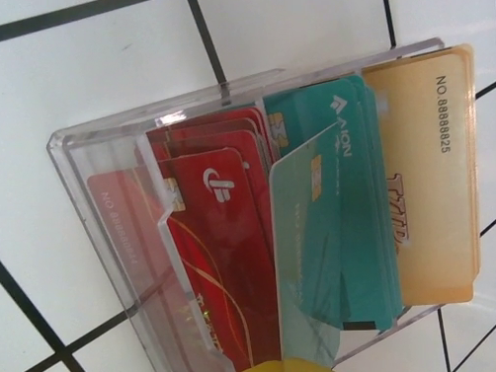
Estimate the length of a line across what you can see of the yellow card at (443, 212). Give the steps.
Physical size ≈ 9.3 cm
Endpoints: (416, 56), (459, 302)
Size in pixels = √((459 − 416)² + (302 − 56)²) = 250 px
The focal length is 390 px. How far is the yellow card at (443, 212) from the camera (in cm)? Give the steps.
Distance from the camera = focal length × physical size ÷ size in pixels = 390 × 9.3 ÷ 250 = 14.5 cm
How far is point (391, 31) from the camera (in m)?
0.195
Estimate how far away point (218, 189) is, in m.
0.111
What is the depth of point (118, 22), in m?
0.128
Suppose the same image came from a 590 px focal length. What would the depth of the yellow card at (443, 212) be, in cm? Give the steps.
Distance from the camera = focal length × physical size ÷ size in pixels = 590 × 9.3 ÷ 250 = 21.9 cm
